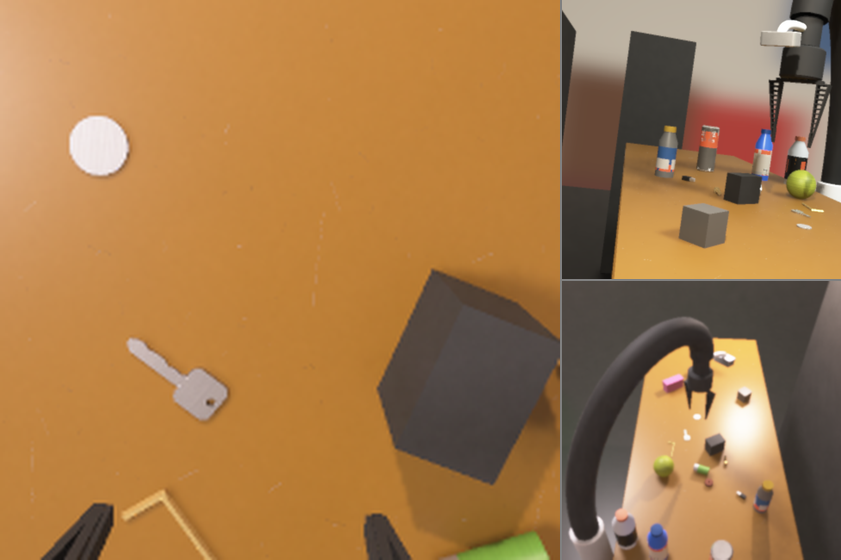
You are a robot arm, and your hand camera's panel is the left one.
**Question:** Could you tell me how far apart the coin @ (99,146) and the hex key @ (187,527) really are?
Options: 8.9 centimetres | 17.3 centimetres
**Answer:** 17.3 centimetres

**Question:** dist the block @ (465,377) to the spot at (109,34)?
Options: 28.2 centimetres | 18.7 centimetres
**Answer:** 18.7 centimetres

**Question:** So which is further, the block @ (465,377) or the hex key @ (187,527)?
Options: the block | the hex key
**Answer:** the hex key

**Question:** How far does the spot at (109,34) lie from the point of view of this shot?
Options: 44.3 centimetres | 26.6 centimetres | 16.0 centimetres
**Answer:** 26.6 centimetres

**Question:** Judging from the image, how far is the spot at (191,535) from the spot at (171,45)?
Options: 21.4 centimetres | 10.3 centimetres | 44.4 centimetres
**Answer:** 21.4 centimetres

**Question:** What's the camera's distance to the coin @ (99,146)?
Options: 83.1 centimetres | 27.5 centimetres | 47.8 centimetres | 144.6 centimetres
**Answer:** 27.5 centimetres

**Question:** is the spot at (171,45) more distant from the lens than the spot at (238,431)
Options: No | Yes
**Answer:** No

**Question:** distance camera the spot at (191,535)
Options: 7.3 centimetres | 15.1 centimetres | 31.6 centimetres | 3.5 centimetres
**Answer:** 31.6 centimetres

